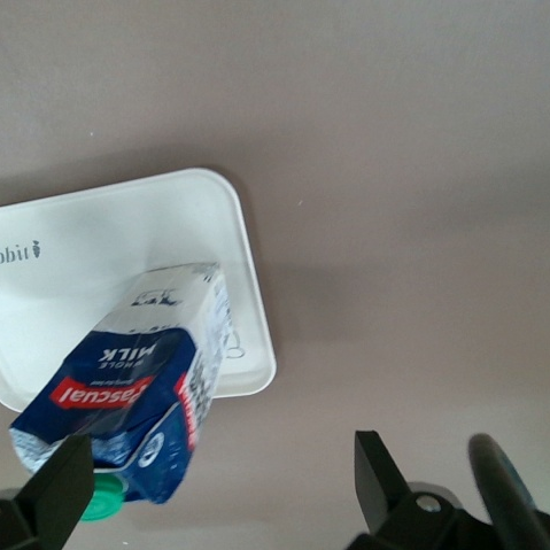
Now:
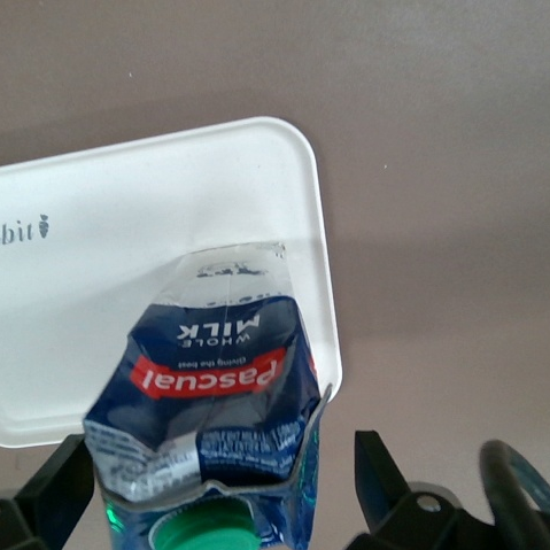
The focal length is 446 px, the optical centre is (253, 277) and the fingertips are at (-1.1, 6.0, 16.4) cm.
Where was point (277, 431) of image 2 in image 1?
[112, 440]
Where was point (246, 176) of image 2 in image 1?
[186, 212]
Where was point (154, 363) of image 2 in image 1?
[75, 381]
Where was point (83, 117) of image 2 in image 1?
[59, 167]
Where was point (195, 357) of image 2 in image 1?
[104, 377]
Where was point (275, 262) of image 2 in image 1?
[195, 289]
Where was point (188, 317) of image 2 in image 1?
[113, 342]
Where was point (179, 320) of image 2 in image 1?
[106, 345]
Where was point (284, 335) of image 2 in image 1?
[159, 365]
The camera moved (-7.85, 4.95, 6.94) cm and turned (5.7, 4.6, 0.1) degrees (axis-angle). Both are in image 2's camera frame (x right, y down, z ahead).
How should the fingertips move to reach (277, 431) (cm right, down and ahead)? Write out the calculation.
Match in image 1: (112, 440)
Lens distortion: small
With the camera's turn undone = (112, 440) rotated by (-5.7, -4.6, -0.1) degrees = (65, 499)
Parallax in x = 65 - 277 = -212 px
Pixels from centre = 65 - 253 = -188 px
Depth = (focal length * move right - pixels from centre * move ahead) / parallax = (446 * (-7.85) - (-188) * 6.94) / (-212) = (-3501.1 - (-1304.72)) / (-212) = -2196.38 / (-212) = 10.4 cm
Right of the camera = (x - centre x) * depth / focal length = (277 - 253) * 10.4 / 446 = 0.6 cm
Down from the camera = (y - centre y) * depth / focal length = (431 - 277) * 10.4 / 446 = 3.6 cm
Offset = (right, down, depth) - fingertips = (0.6, 3.6, 10.4) - (-1.1, 6.0, 16.4) = (1.7, -2.4, -6.0) cm
Between the fingers? no
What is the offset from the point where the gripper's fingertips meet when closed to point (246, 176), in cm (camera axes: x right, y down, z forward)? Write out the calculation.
Match in image 1: (186, 212)
Lens distortion: small
With the camera's turn undone = (186, 212) rotated by (-5.7, -4.6, -0.1) degrees = (150, 256)
Parallax in x = 150 - 246 = -96 px
Pixels from centre = 150 - 253 = -103 px
Depth = (focal length * move right - pixels from centre * move ahead) / parallax = (446 * (-7.85) - (-103) * 6.94) / (-96) = (-3501.1 - (-714.82)) / (-96) = -2786.28 / (-96) = 29.0 cm
Right of the camera = (x - centre x) * depth / focal length = (246 - 253) * 29.0 / 446 = -0.5 cm
Down from the camera = (y - centre y) * depth / focal length = (176 - 277) * 29.0 / 446 = -6.6 cm
Offset = (right, down, depth) - fingertips = (-0.5, -6.6, 29.0) - (-1.1, 6.0, 16.4) = (0.6, -12.6, 12.6) cm
Between the fingers? no
